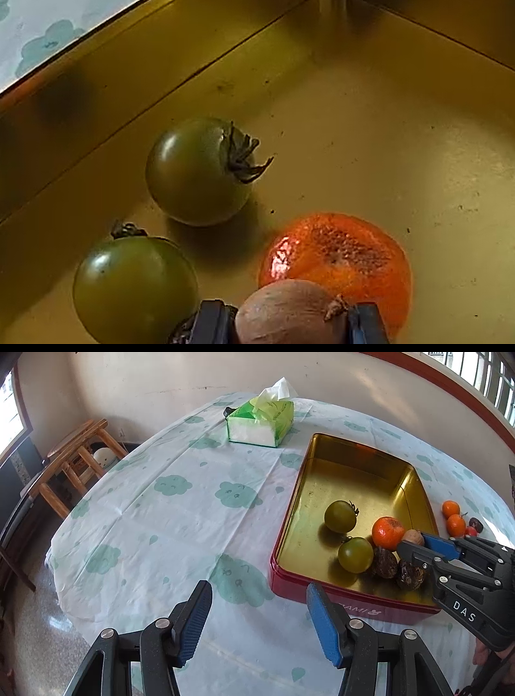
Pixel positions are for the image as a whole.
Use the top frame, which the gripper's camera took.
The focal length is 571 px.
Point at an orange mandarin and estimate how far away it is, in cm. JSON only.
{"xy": [336, 268], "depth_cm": 14.5}
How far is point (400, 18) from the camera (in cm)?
26.4
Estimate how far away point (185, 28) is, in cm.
22.8
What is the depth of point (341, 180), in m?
0.206
